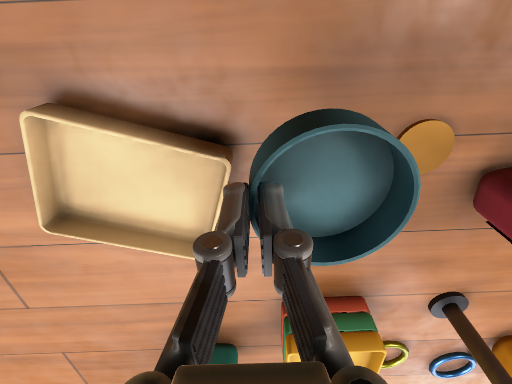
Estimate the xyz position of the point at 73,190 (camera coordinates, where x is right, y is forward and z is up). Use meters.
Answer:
(-0.176, 0.257, 0.001)

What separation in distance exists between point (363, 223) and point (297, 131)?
85 mm

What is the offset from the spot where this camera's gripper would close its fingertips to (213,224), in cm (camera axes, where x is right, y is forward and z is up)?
(-3.9, 11.3, -1.8)

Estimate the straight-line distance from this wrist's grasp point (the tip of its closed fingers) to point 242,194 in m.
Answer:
0.013

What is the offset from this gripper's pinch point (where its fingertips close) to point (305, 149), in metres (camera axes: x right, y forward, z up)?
(0.028, 0.011, 0.036)

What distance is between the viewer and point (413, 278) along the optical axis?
335 millimetres

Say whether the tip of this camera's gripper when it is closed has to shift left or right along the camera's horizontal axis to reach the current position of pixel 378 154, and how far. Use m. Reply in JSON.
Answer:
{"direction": "right", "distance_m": 0.069}

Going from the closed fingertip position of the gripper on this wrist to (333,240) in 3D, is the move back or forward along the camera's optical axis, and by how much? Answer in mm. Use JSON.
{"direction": "forward", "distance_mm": 39}

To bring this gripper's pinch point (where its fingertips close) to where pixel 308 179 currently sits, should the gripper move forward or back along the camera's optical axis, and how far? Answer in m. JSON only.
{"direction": "forward", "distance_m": 0.021}

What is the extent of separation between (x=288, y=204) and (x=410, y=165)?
0.069m

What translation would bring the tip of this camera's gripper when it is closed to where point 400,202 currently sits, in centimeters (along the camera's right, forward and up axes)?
(8.2, 1.3, 0.6)

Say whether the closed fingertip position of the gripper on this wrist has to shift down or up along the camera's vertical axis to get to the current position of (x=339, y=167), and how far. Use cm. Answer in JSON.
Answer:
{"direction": "up", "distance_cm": 2.6}

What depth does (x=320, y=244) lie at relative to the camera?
0.174 m

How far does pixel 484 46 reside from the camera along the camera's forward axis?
7.91 inches

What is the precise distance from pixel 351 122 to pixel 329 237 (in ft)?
0.283

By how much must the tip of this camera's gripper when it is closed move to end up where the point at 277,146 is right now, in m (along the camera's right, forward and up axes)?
(0.011, -0.011, 0.033)

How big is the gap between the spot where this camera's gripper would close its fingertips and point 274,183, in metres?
0.020

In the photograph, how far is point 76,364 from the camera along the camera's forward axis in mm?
433

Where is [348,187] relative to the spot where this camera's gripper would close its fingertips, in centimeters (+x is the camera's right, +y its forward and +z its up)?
(5.7, 2.4, 1.5)

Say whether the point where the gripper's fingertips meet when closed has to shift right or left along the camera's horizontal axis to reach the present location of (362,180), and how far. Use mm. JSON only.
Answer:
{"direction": "right", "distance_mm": 64}
